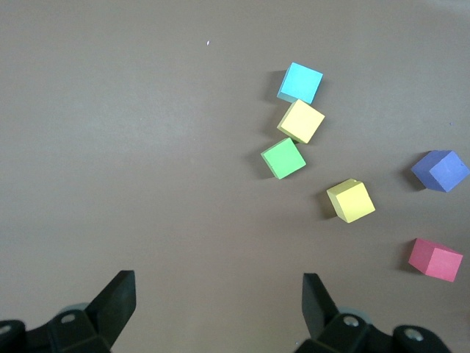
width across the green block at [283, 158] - 63 millimetres.
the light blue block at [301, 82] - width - 66 millimetres.
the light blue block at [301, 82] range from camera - 525 millimetres.
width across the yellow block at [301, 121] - 63 millimetres.
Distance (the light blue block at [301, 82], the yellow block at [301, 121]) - 71 millimetres.
